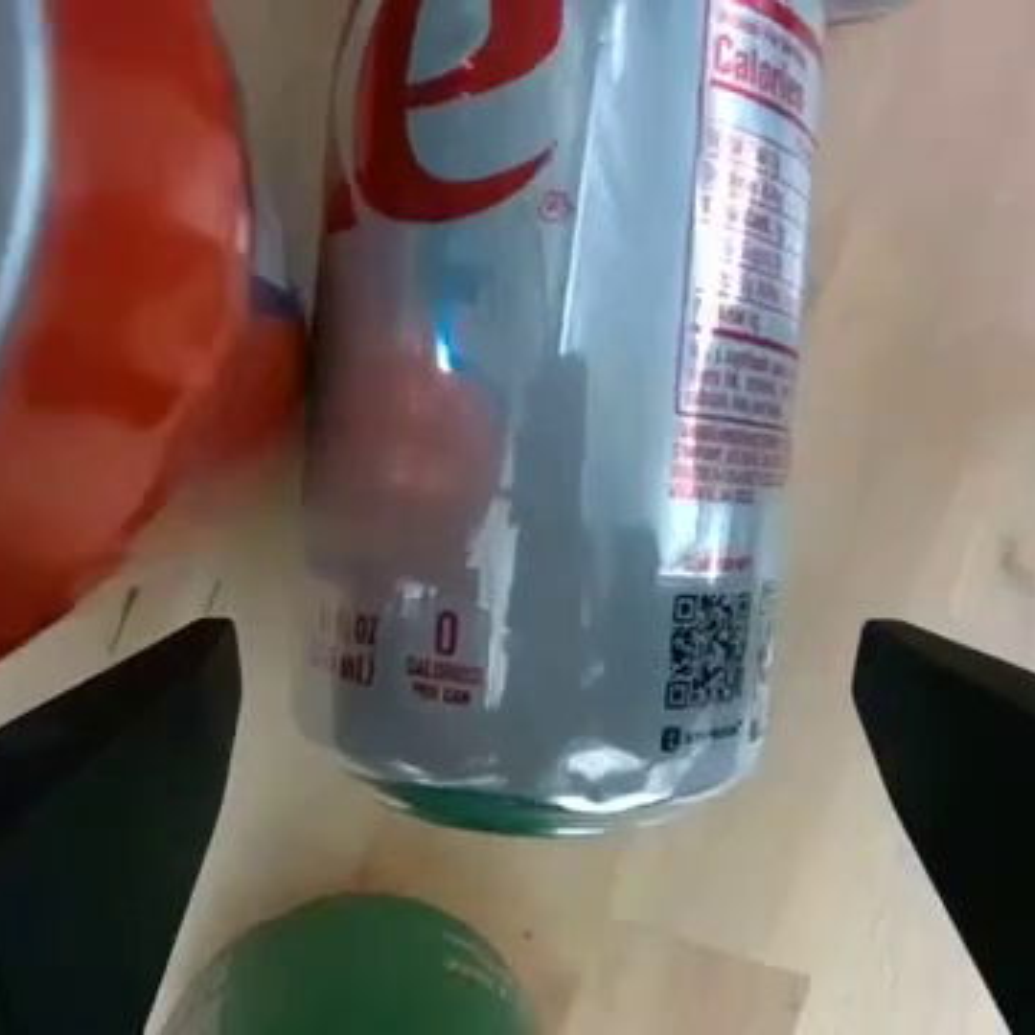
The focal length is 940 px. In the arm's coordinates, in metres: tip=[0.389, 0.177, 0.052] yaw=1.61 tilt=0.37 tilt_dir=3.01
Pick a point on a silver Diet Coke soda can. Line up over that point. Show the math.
Silver Diet Coke soda can: pixel (550, 432)
Going straight down, the gripper lands at: (574, 670)
Error right in the picture ≈ -0.004 m
Error up in the picture ≈ 0.027 m
Picture right, in the arm's axes = (cos(yaw), sin(yaw)) = (cos(1.61), sin(1.61)) = (-0.039, 0.999)
Picture up, in the arm's axes = (-sin(yaw), cos(yaw)) = (-0.999, -0.039)
Move = error right · picture right + error up · picture up = -0.004 · (-0.039, 0.999) + 0.027 · (-0.999, -0.039) = (-0.027, -0.005) m
New position = tip + move = (0.389, 0.177) + (-0.027, -0.005) = (0.362, 0.172) m
Distance to move = √((-0.027)² + (-0.005)²) = 0.027 m
Lined up to begin with (within 0.02 m)? 0.027 ≥ 0.02, so no
